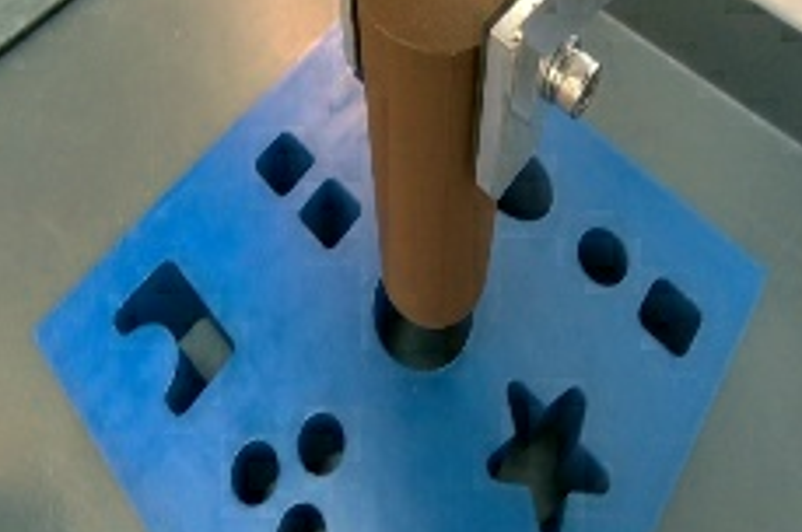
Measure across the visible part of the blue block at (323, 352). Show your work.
Actual span: about 24.4 cm
Opposite edges: (111, 256), (662, 506)
Apparent span = sqrt((662 - 111)^2 + (506 - 256)^2) = 605 px
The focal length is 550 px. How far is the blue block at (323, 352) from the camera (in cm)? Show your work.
Depth = focal length * actual span / apparent span = 550 * 24.4 / 605 = 22.2 cm
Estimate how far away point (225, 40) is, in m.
0.371
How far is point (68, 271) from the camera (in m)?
0.301
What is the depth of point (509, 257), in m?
0.245
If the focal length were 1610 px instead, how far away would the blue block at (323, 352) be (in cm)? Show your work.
Depth = focal length * actual span / apparent span = 1610 * 24.4 / 605 = 64.9 cm
